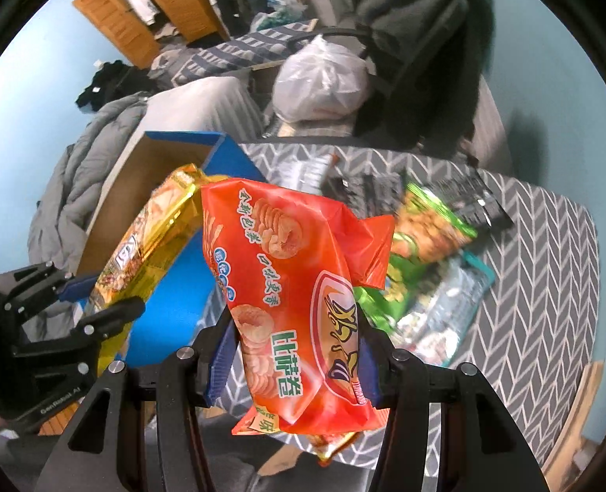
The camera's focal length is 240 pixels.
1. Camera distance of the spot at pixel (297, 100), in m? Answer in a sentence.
From the lens, the spot at pixel (297, 100) is about 0.52 metres away.
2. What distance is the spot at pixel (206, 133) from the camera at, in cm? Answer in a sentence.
Measured from the camera, the spot at pixel (206, 133) is 24 centimetres away.
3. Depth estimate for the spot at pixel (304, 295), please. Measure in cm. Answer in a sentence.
The depth of the spot at pixel (304, 295) is 10 centimetres.
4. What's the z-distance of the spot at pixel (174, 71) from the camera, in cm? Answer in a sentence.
The distance between the lens and the spot at pixel (174, 71) is 139 centimetres.
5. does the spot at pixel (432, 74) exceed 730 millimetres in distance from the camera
no
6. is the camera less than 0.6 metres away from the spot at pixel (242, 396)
yes
